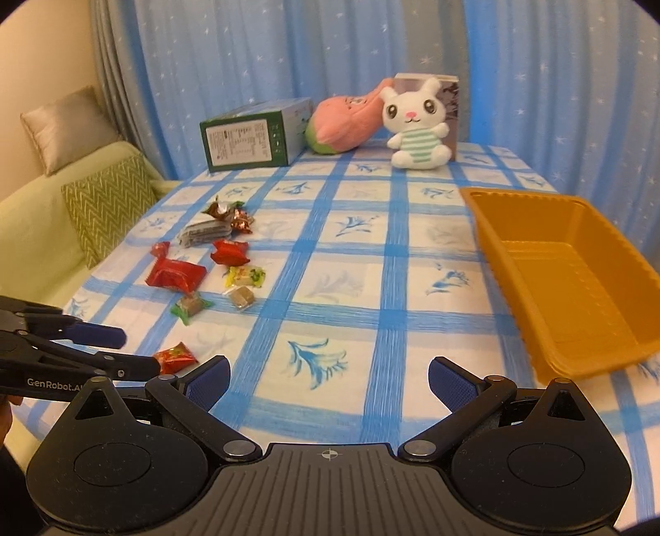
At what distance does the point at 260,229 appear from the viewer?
43.1 centimetres

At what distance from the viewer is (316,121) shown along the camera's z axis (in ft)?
2.020

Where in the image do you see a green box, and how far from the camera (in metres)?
(256,140), 0.590 metres

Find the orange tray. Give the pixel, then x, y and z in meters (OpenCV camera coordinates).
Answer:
[569,280], at (0.292, -0.005, 0.291)

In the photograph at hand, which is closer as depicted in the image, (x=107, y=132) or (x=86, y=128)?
(x=86, y=128)

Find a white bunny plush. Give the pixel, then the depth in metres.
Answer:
[419,124], 0.496 metres

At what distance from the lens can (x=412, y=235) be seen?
0.386 metres

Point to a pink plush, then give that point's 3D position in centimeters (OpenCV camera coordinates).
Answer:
(345, 122), at (3.5, -34.3, 58.8)

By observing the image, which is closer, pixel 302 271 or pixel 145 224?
pixel 302 271

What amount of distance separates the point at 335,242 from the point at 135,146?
4.728 feet

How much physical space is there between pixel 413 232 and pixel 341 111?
0.375 m

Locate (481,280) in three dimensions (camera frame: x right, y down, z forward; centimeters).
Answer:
(16.8, -0.5, 31.1)

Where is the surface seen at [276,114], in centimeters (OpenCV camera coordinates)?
(-10.4, -34.2, 54.9)

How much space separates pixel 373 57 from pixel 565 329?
2.791ft

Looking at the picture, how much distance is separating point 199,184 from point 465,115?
2.280ft

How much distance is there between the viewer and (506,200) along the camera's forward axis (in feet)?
1.098

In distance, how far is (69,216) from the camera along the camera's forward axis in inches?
36.46

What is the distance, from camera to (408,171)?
54.4 centimetres

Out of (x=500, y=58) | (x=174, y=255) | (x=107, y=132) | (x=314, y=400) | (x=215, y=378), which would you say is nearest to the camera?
(x=215, y=378)

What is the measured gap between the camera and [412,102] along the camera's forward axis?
484 mm

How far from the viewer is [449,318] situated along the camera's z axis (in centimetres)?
27.6
